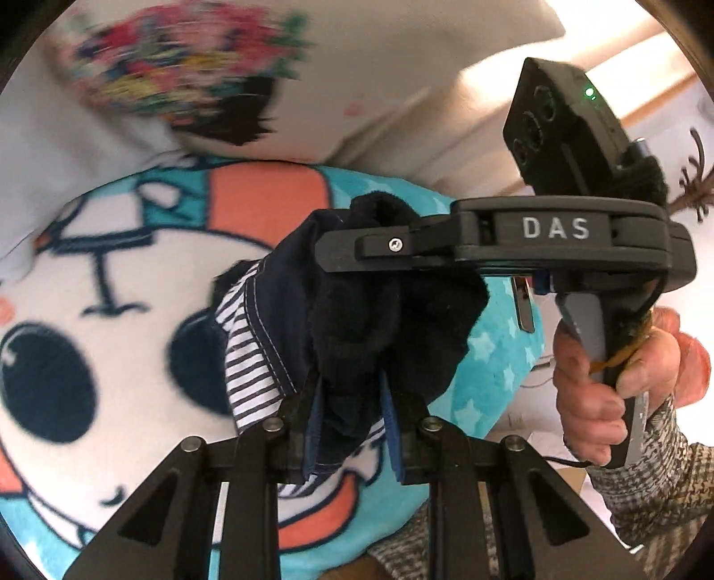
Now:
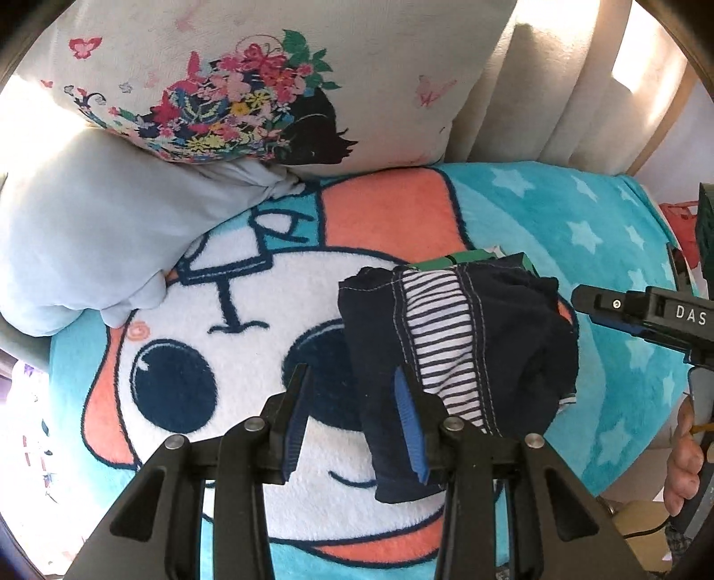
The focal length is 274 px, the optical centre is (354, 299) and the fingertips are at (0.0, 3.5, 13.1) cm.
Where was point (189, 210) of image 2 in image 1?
[79, 162]
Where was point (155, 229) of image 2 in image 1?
[40, 179]
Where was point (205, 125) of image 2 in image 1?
[149, 66]
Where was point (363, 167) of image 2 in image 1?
[257, 155]
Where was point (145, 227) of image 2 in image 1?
[31, 174]
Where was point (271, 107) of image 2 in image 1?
[225, 73]
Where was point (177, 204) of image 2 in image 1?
[71, 152]
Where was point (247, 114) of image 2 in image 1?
[197, 71]
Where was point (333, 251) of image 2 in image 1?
[215, 235]
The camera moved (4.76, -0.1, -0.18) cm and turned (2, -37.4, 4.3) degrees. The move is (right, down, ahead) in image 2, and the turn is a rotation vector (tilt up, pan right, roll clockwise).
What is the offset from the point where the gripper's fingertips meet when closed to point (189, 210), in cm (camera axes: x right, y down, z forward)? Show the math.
In image 1: (79, 162)
Lens distortion: too large to triangulate
Depth ≈ 20.4 cm
Right of the camera ≈ -14.8 cm
Down from the camera ≈ -8.0 cm
Offset = (right, down, depth) − fingertips = (-14.8, -8.0, 20.4) − (0.0, 3.5, 13.1) = (-14.8, -11.5, 7.3) cm
Would the fingertips close on that exact spot? no
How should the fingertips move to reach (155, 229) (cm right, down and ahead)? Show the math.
In image 1: (40, 179)
Lens distortion: too large to triangulate
Depth ≈ 18.9 cm
Right of the camera ≈ -17.5 cm
Down from the camera ≈ -6.2 cm
Offset = (right, down, depth) − fingertips = (-17.5, -6.2, 18.9) − (0.0, 3.5, 13.1) = (-17.5, -9.7, 5.8) cm
Would the fingertips close on that exact spot? no
